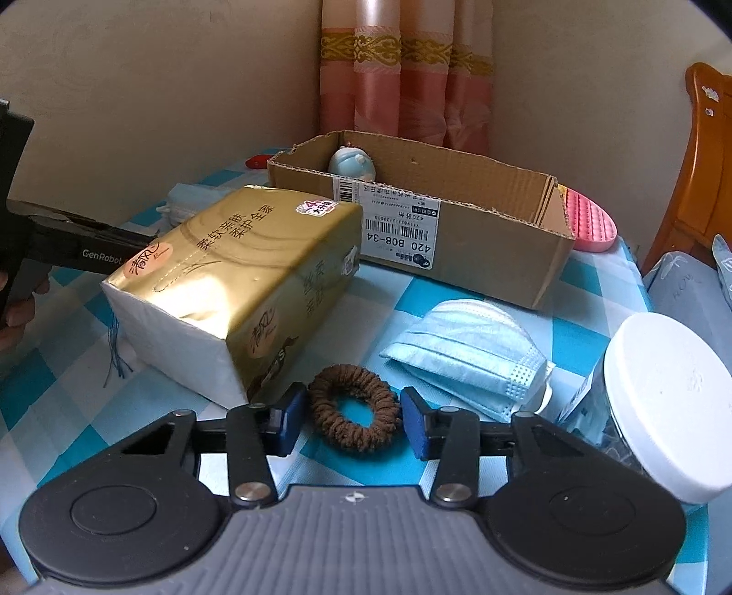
Q: In the OpenGL convention, where the camera looks down the negative z axis, which object has a z value nearer to zero, the pale blue plush toy or the brown scrunchie?
A: The brown scrunchie.
Q: Could a hand that only just wraps around the cardboard box near 492,232 manage to wrap around the brown scrunchie?
A: Yes.
Q: Scanning this photo from top to bottom, which do you reach first, the pale blue plush toy or the brown scrunchie?
A: The pale blue plush toy.
Q: If the image is revealed gradually from the bottom up, which of the pale blue plush toy or the brown scrunchie appears first?
A: The brown scrunchie.
Q: If your backpack had only a little room left, which would be easier to squeeze in: the brown scrunchie or the cardboard box near 492,232?
A: The brown scrunchie.
Q: Would the brown scrunchie lead if the brown scrunchie and the pale blue plush toy got reeled in toward the camera together?
A: Yes.
